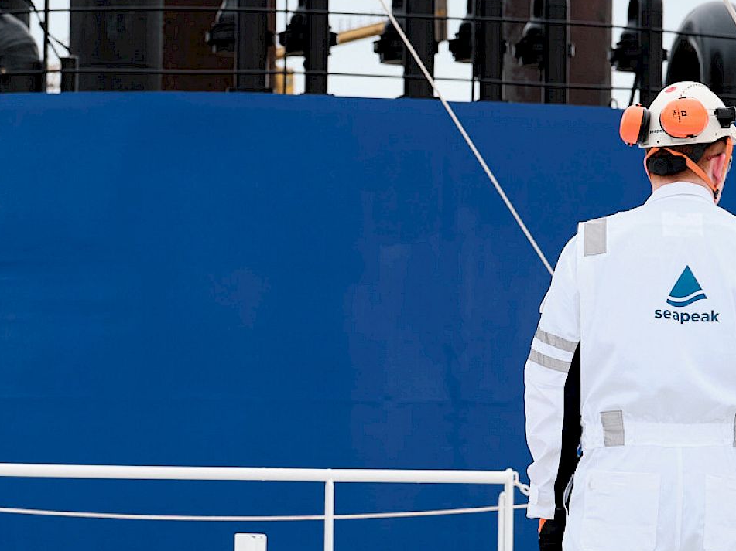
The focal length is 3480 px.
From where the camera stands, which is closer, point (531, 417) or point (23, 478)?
point (531, 417)

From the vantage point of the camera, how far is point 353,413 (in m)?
15.5

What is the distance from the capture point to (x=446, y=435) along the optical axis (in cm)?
1549

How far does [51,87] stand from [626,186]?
1163cm

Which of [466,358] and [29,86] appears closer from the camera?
[466,358]

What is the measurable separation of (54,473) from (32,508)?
161 inches

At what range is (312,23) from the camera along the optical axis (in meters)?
17.9

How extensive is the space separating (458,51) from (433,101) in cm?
558

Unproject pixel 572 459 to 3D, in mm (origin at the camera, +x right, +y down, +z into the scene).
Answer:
(392, 353, 6679)

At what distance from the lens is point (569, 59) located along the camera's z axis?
72.6 ft

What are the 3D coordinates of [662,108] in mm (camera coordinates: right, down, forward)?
(572, -324, 6772)

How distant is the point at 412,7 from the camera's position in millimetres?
18679

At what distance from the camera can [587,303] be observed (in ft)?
21.4

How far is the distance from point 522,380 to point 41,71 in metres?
3.00

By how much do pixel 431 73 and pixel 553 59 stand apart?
5.68 ft

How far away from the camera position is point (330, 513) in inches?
450

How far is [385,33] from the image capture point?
20006mm

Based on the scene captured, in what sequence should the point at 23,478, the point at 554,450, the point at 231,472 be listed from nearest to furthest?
1. the point at 554,450
2. the point at 231,472
3. the point at 23,478

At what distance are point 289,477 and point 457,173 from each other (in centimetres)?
491

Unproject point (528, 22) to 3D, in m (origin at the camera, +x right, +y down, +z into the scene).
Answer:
(0.85, -1.35, 18.50)

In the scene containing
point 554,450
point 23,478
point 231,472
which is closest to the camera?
point 554,450

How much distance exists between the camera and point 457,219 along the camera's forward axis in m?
15.9

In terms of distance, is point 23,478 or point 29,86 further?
point 29,86
